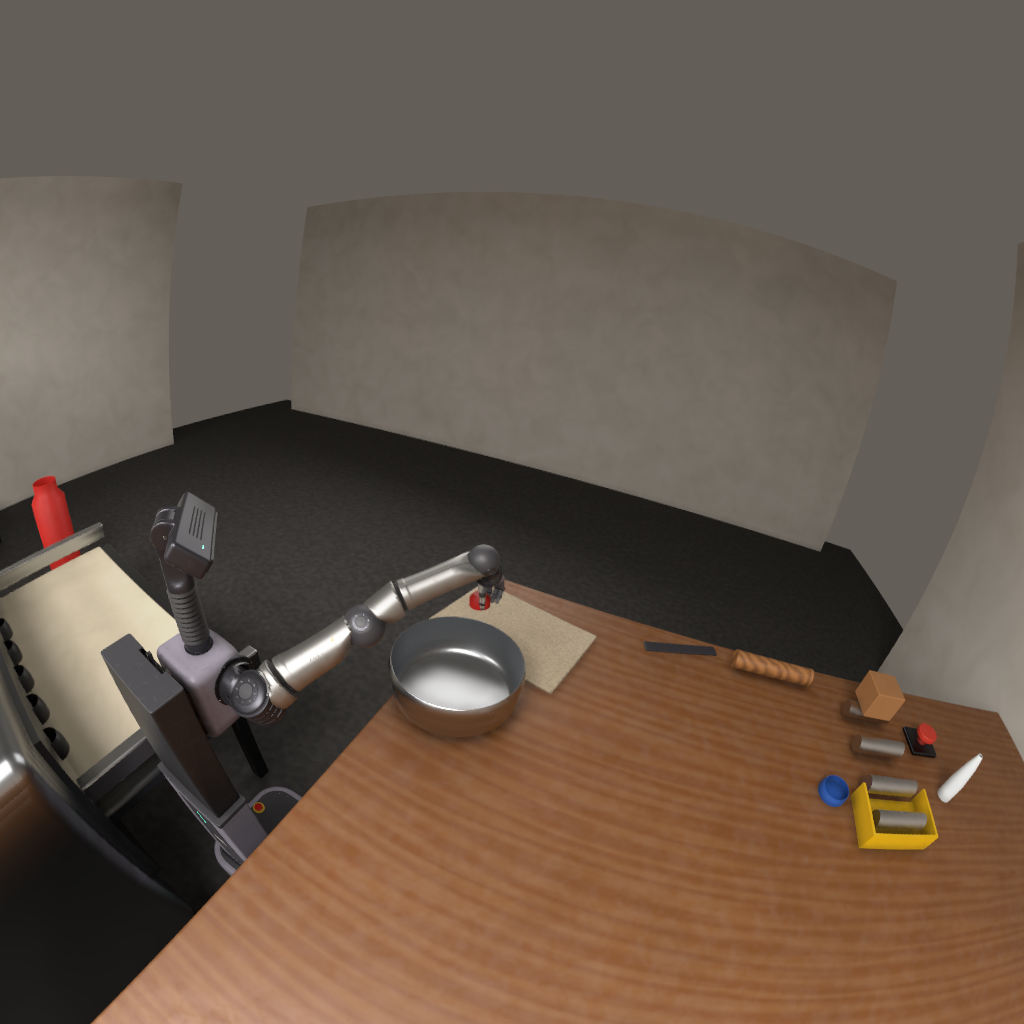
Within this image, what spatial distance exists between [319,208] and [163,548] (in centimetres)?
746.8

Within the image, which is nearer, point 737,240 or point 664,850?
point 664,850

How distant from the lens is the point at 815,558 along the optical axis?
457.5 centimetres

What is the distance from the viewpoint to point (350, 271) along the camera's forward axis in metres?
5.781

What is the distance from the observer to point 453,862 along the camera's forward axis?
2.412 feet

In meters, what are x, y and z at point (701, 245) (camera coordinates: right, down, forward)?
(2.177, -3.061, 4.135)

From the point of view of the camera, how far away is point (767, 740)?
1.117 meters

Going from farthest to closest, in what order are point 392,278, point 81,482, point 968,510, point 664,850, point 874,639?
point 392,278, point 81,482, point 874,639, point 968,510, point 664,850

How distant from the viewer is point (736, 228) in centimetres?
390.1

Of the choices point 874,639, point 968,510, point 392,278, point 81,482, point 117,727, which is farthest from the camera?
point 392,278

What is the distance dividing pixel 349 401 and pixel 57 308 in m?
4.655

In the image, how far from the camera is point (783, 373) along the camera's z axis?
4.310 m

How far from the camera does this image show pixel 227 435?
17.859ft

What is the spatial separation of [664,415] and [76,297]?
718.9 centimetres

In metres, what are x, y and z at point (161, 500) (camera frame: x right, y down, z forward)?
(-3.529, -0.116, 3.493)

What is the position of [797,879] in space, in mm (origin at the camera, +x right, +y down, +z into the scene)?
(712, 917, 667)

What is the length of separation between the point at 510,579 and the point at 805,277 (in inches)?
183.89

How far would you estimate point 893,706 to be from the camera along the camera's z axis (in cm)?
104.1

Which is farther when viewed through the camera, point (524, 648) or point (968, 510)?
point (968, 510)

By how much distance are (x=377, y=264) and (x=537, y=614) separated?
19.760ft

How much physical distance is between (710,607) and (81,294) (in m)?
7.290

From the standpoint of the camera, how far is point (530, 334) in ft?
17.238

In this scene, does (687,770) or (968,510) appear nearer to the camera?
(687,770)
